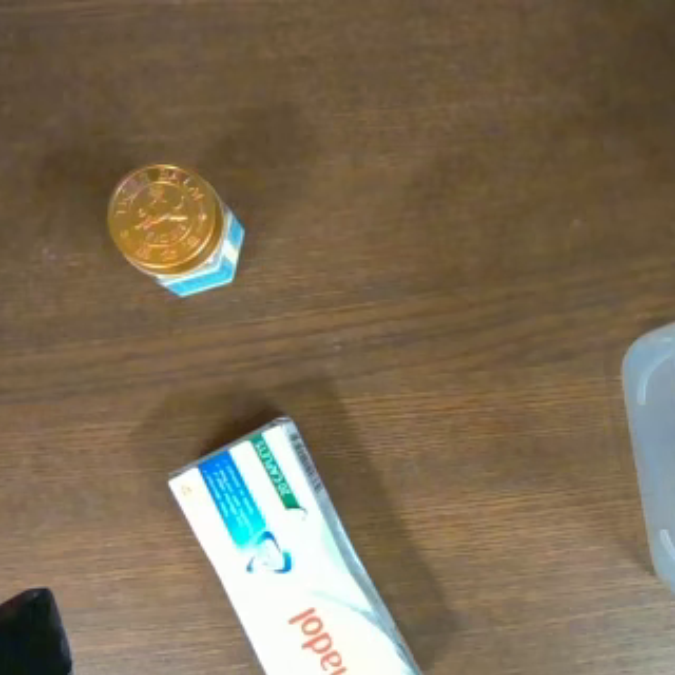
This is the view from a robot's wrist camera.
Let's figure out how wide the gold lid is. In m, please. About 0.039 m
